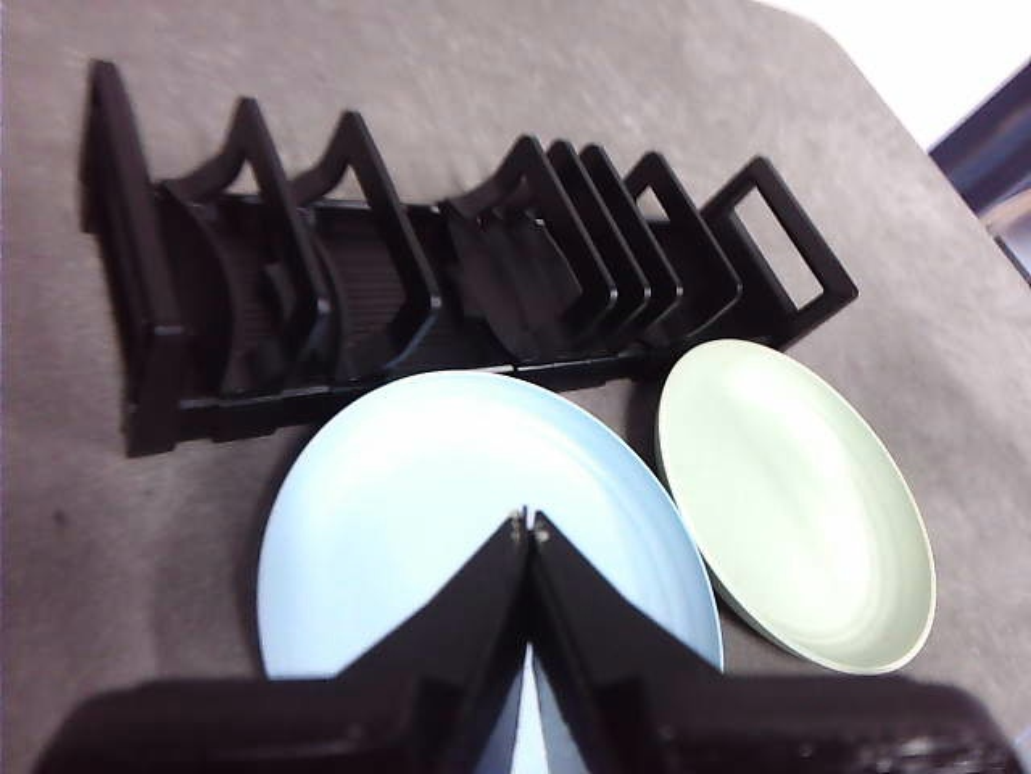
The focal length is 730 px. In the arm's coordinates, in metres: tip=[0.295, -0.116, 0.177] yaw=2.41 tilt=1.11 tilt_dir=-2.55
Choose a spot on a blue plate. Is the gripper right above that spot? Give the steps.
Blue plate: at (466, 516)
Where the gripper would land: (306, 753)
Error right in the image ≈ 0.051 m
Error up in the image ≈ 0.102 m
Image right, in the arm's axes = (cos(yaw), sin(yaw)) = (cos(2.41), sin(2.41)) = (-0.744, 0.668)
Image up, in the arm's axes = (-sin(yaw), cos(yaw)) = (-0.668, -0.744)
Move = error right × image right + error up × image up = 0.051 × (-0.744, 0.668) + 0.102 × (-0.668, -0.744) = (-0.106, -0.042) m
New position = tip + move = (0.295, -0.116) + (-0.106, -0.042) = (0.189, -0.158) m
Length of the move = √((-0.106)² + (-0.042)²) = 0.114 m
Lined up (within 0.02 m)? 0.114 ≥ 0.02, so no
